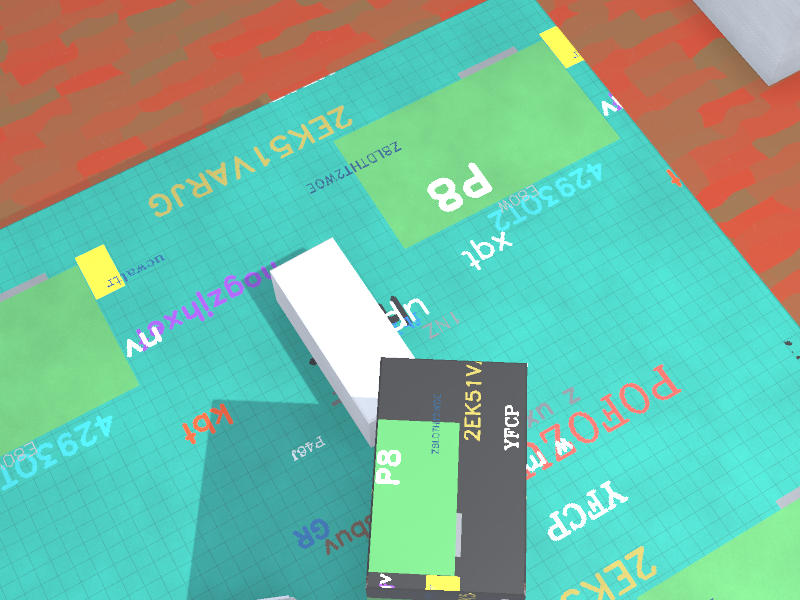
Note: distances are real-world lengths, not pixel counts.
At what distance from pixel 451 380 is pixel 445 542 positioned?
6.8 cm

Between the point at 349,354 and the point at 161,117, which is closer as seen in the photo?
the point at 349,354

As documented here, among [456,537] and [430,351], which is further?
[430,351]

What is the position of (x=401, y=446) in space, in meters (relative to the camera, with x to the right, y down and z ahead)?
(0.001, 0.059, 0.487)

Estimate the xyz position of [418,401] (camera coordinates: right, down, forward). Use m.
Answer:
(0.008, 0.041, 0.496)

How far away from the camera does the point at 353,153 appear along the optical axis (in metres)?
0.748

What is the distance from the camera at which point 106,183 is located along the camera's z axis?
0.741 meters

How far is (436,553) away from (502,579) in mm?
27

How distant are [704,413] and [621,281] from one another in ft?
0.297

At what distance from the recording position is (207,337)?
27.31 inches

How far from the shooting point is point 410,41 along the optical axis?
0.786 metres

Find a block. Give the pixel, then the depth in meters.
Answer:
(339, 327), 0.653 meters

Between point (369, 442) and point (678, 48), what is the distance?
114.0 centimetres

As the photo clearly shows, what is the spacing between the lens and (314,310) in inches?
25.90

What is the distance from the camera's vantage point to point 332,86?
77.1 centimetres

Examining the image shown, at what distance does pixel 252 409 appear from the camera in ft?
2.210

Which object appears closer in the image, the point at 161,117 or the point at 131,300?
the point at 131,300

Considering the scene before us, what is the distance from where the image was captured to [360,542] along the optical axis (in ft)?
2.098
